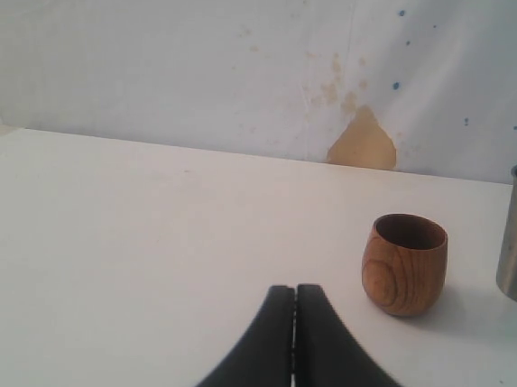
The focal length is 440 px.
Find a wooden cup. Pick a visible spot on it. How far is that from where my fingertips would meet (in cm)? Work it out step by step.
Where the fingertips would meet: pixel (293, 309), depth ≈ 12.0 cm
Wooden cup: pixel (406, 251), depth ≈ 30.4 cm
Forward = object depth - fingertip depth = 30.4 - 12.0 = 18.4 cm
Right of the fingertips ≈ 8.0 cm
Down from the fingertips ≈ 0.9 cm
Total distance = sqrt(forward^2 + right^2 + down^2) = sqrt(18.4^2 + 8.0^2 + 0.9^2) = 20.1 cm
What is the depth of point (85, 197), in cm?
49.7
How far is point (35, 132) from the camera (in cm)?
68.3
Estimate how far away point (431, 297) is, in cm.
32.0
